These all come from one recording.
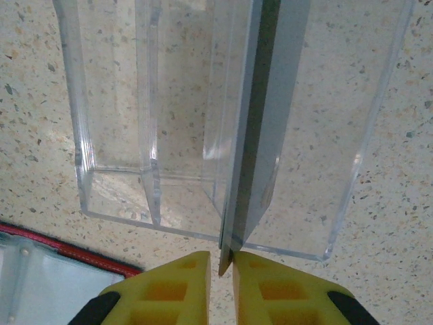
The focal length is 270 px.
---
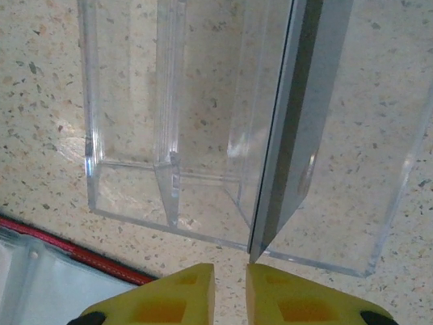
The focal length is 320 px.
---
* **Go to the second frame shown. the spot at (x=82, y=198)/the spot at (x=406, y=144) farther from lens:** the spot at (x=82, y=198)
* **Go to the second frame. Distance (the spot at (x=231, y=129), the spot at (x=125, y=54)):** 5.9 centimetres
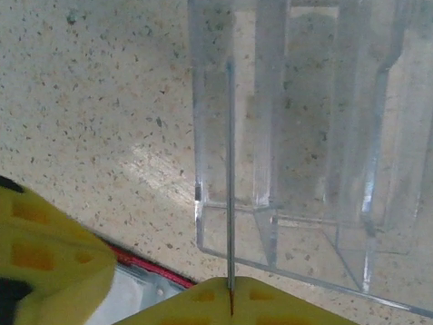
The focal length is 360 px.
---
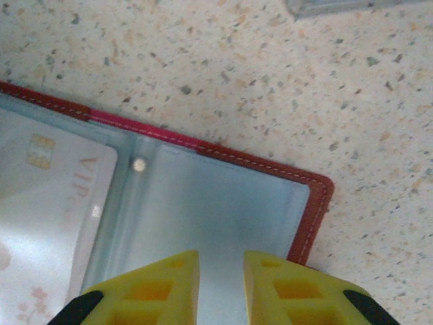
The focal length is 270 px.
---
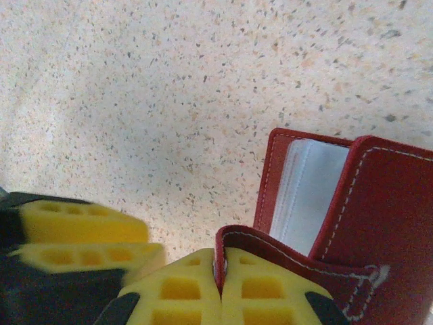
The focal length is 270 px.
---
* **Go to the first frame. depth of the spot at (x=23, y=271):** 17.5 centimetres
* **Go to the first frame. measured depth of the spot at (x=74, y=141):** 14.7 centimetres
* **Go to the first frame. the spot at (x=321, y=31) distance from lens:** 12.4 centimetres
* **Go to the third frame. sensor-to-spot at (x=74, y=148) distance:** 21.4 centimetres
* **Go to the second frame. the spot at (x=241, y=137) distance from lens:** 15.2 centimetres
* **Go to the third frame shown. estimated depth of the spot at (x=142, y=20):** 17.7 centimetres
